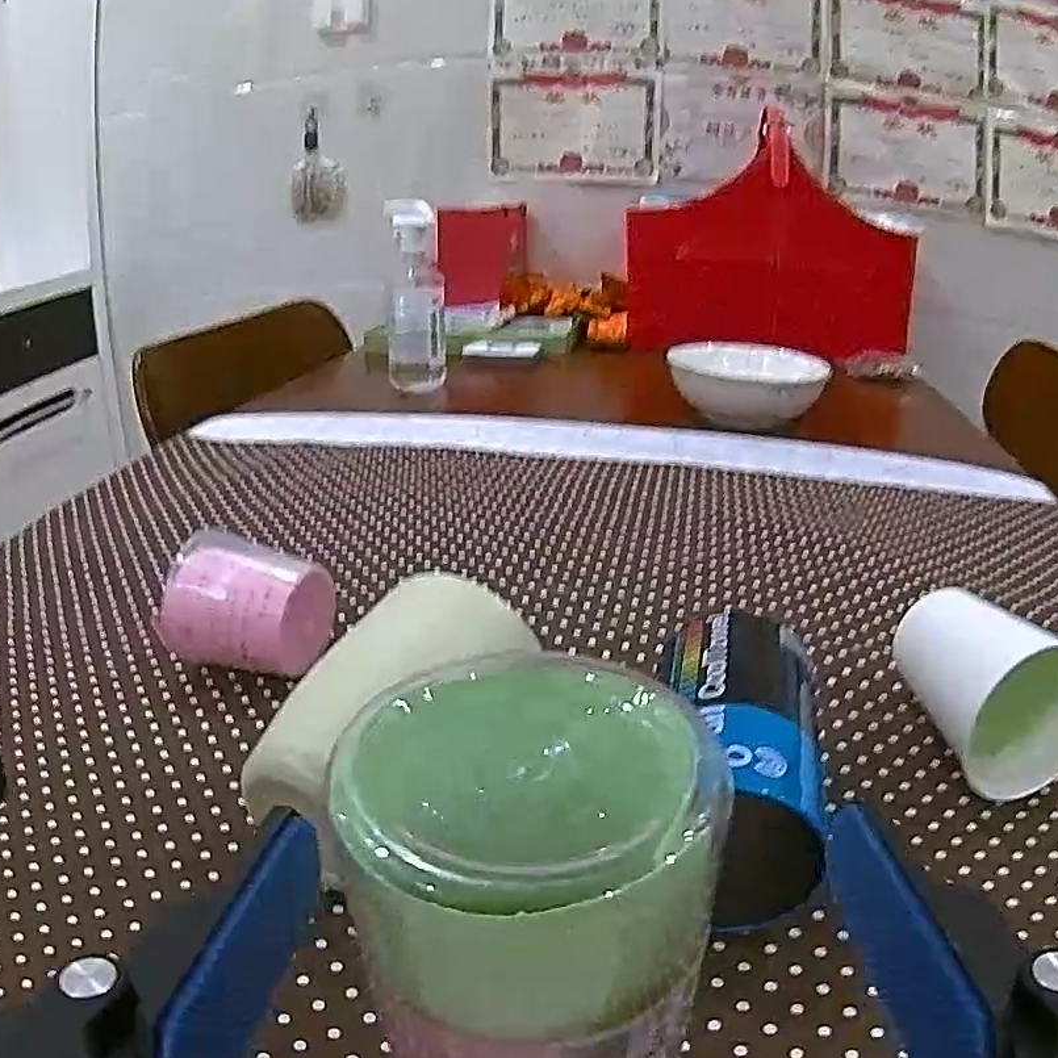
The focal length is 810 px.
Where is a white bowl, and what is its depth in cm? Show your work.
Pixel: (734, 384)
Edge pixels: (674, 381), (821, 391)
Span in pixels = sqrt((821 - 674)^2 + (391 - 381)^2) = 147 px
Real span ≈ 14.6 cm
Distance from the camera = focal length * real span / span in pixels = 810 * 14.6 / 147 = 80.4 cm
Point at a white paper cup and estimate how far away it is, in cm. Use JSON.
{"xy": [1025, 722], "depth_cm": 32.3}
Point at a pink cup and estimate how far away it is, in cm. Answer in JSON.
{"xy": [237, 603], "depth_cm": 35.4}
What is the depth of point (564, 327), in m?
1.121
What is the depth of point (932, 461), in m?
0.684
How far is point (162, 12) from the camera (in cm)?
110.2
